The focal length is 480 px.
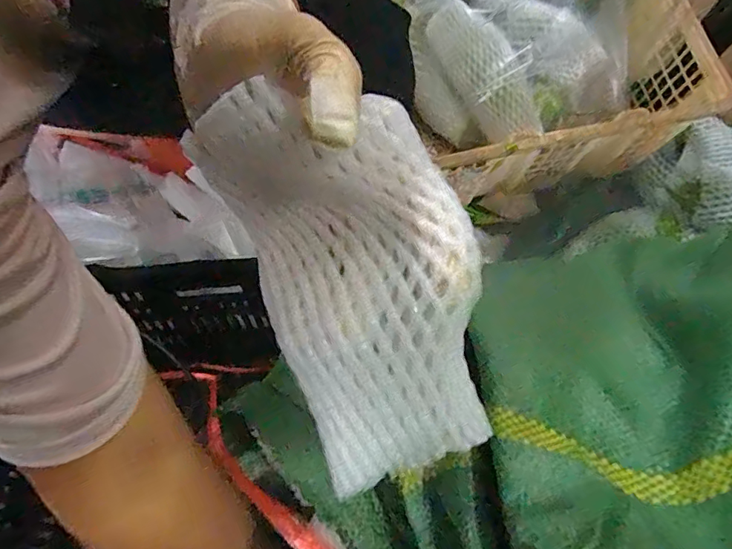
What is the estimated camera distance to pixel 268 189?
20.7 cm

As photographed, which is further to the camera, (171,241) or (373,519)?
(171,241)

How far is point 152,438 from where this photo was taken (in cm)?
29.2

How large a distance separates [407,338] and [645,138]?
52.3 cm

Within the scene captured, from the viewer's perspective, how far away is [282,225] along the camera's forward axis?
0.221 metres

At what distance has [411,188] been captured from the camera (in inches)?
7.41

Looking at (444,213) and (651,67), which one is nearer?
(444,213)

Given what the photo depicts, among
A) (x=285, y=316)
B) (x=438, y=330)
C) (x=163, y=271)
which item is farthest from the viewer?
(x=163, y=271)

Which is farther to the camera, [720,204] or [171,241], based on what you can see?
[171,241]

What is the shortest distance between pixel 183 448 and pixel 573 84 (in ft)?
1.855

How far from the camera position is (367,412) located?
181 mm

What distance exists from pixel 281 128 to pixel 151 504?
9.50 inches

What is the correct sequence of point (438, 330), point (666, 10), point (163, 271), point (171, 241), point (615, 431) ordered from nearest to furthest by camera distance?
point (438, 330), point (615, 431), point (163, 271), point (666, 10), point (171, 241)

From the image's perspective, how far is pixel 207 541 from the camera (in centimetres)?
31.1

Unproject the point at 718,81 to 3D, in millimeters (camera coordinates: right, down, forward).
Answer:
(378, -207, 513)

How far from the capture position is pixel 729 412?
22.6cm

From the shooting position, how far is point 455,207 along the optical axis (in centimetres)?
18.6

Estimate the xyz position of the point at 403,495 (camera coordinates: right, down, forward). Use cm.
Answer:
(2.1, 12.4, 26.8)

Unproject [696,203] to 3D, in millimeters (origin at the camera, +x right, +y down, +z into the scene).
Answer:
(407, -87, 589)

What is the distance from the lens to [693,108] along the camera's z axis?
545 mm

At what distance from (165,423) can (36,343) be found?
10.6 cm

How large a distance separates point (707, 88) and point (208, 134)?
1.865ft

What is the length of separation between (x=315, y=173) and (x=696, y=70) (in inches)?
21.74
